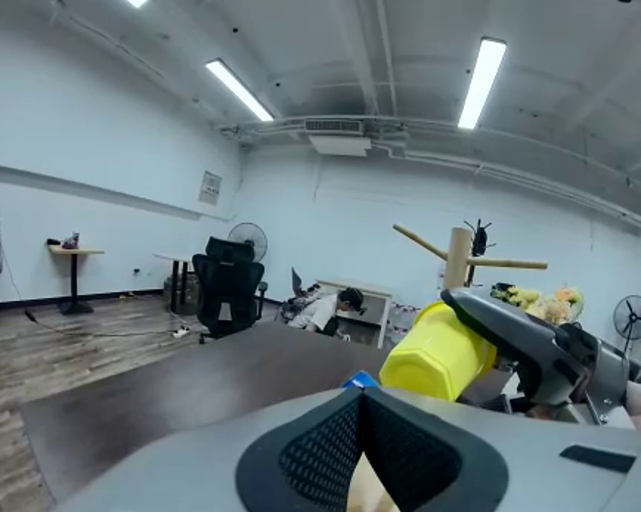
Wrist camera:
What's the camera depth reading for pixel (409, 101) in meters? 2.78 m.
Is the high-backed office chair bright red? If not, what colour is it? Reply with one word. Black
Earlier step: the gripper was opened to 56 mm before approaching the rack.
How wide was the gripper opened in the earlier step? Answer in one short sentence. The gripper was opened to 56 mm.
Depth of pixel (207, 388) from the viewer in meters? 0.38 m.
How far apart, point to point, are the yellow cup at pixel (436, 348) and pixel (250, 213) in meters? 4.58 m.
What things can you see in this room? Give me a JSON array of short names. ["office chair", "yellow cup", "wooden rack with pegs", "robotic gripper", "dark tabletop", "person", "fan", "small table", "ceiling lights"]
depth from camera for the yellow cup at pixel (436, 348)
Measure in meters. 0.11 m.
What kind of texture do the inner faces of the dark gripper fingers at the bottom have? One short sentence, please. They have a mesh-like texture of small, repeated dimples.
